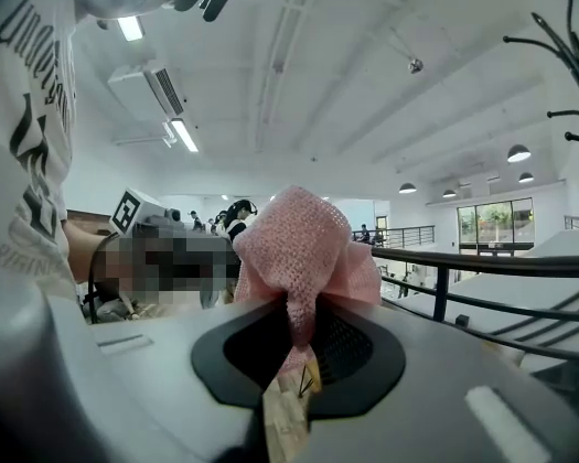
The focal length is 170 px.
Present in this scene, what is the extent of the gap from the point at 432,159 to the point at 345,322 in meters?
6.433

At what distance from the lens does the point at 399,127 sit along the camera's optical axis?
10.096 ft

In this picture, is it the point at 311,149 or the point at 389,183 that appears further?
the point at 389,183

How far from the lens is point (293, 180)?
4575mm

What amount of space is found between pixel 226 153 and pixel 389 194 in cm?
544.8

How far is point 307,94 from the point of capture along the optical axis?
7.820ft

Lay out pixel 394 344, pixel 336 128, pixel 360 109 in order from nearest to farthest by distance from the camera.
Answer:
pixel 394 344 < pixel 360 109 < pixel 336 128

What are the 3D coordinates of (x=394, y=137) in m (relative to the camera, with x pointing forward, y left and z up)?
(3.493, -2.779, 2.484)

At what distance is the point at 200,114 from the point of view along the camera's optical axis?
8.596ft

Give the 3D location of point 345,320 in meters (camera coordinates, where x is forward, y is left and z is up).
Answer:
(0.074, -0.026, -0.044)

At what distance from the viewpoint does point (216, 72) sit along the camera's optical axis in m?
1.732

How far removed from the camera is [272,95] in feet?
7.391

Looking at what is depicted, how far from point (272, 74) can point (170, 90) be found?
4.652ft

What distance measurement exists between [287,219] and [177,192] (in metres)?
5.129

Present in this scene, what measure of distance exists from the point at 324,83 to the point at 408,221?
5647 millimetres

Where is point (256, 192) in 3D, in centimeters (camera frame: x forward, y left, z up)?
(449.0, 92.5, 106.9)

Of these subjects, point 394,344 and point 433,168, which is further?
point 433,168

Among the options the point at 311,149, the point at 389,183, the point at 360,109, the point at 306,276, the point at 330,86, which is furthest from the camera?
the point at 389,183

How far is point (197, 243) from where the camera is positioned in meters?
0.196

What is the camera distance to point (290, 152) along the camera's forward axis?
173.47 inches

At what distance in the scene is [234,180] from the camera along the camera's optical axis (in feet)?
14.147

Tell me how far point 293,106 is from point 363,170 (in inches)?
124.76
